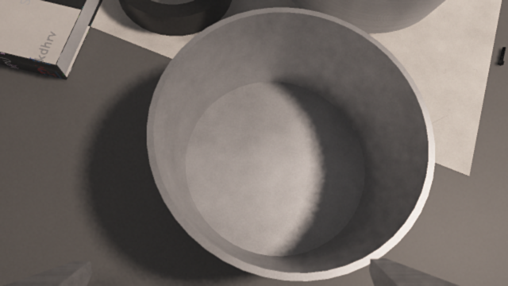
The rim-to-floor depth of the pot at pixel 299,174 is 0.071 metres.
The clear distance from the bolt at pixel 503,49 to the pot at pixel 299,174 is 0.148 metres.
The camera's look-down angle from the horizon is 70°.
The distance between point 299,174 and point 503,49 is 0.225 metres.
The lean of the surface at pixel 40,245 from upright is 90°.
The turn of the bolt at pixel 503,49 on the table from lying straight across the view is 67°.
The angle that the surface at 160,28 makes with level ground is 90°.
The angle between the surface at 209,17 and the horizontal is 90°.
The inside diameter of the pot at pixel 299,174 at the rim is 0.156 metres.
